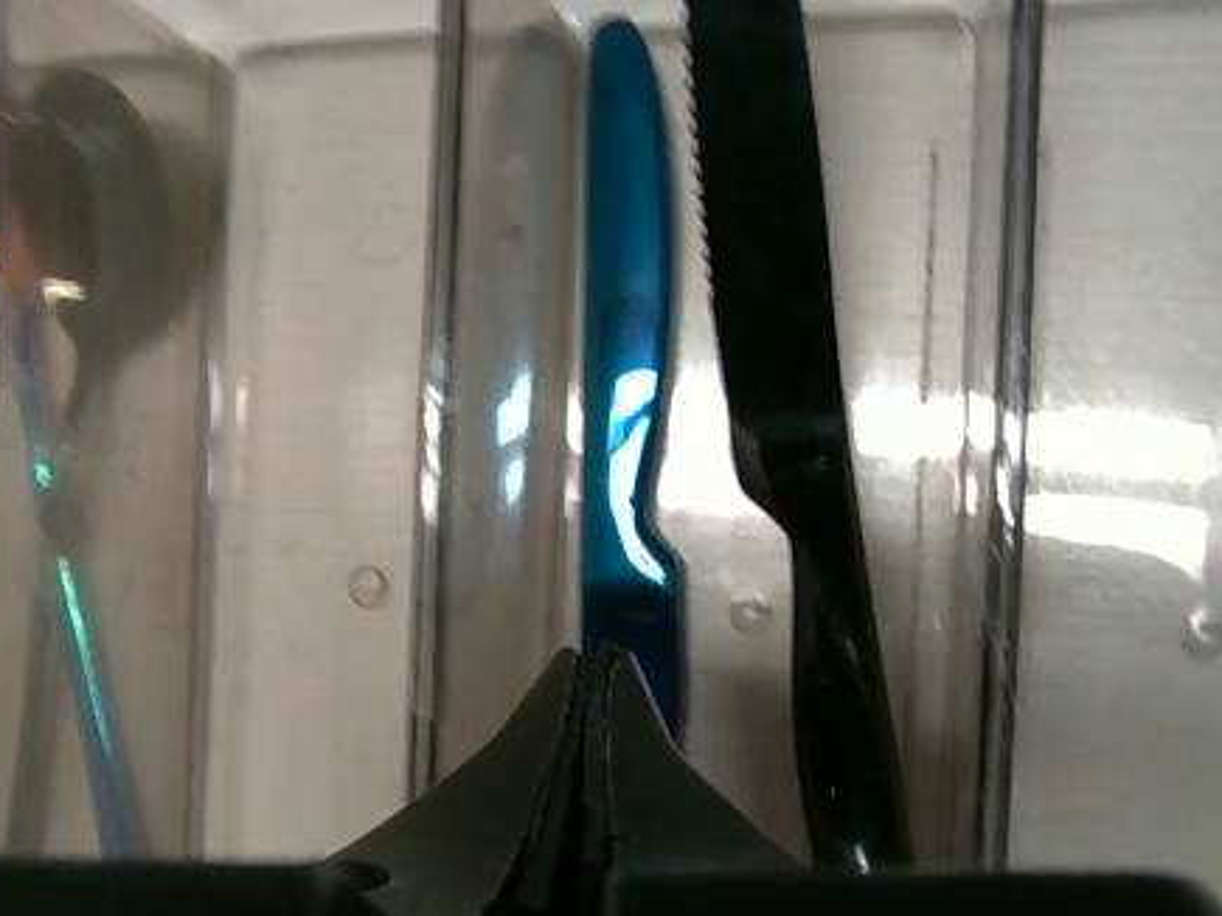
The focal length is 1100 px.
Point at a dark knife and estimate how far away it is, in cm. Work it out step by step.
Position in the image: (748, 54)
Endpoints: (724, 375), (838, 360)
Apparent size = √((838 - 724)² + (375 - 360)²) = 115 px
True size ≈ 1.7 cm
Distance = focal length · true size / apparent size = 1100 · 1.7 / 115 = 16.3 cm
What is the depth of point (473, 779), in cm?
9.8
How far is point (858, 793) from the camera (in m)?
0.181
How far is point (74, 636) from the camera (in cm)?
24.0
